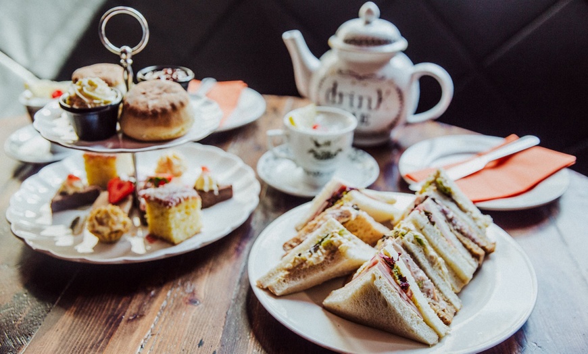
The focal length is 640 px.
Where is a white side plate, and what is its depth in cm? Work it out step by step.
Pixel: (468, 149)
Opposite edges: (410, 146), (560, 195)
Span in pixels = sqrt((560 - 410)^2 + (195 - 146)^2) = 158 px
Actual span: about 18.8 cm
Depth = focal length * actual span / span in pixels = 640 * 18.8 / 158 = 76.2 cm
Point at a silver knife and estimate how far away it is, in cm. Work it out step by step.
Pixel: (485, 159)
Opposite edges: (411, 189), (538, 138)
Span in pixels = sqrt((538 - 411)^2 + (189 - 138)^2) = 137 px
Actual span: about 15.6 cm
Depth = focal length * actual span / span in pixels = 640 * 15.6 / 137 = 72.9 cm
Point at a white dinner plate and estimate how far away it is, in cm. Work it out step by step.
Pixel: (130, 246)
Opposite edges: (12, 224), (259, 190)
Span in pixels = sqrt((259 - 12)^2 + (224 - 190)^2) = 249 px
Actual span: about 25.0 cm
Depth = focal length * actual span / span in pixels = 640 * 25.0 / 249 = 64.3 cm
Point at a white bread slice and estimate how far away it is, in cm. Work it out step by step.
Pixel: (387, 302)
Opposite edges: (333, 290), (448, 330)
Span in pixels = sqrt((448 - 333)^2 + (330 - 290)^2) = 122 px
Actual span: about 9.5 cm
Depth = focal length * actual span / span in pixels = 640 * 9.5 / 122 = 49.8 cm
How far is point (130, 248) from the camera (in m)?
0.591
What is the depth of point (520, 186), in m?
0.677
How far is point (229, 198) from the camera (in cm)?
67.8
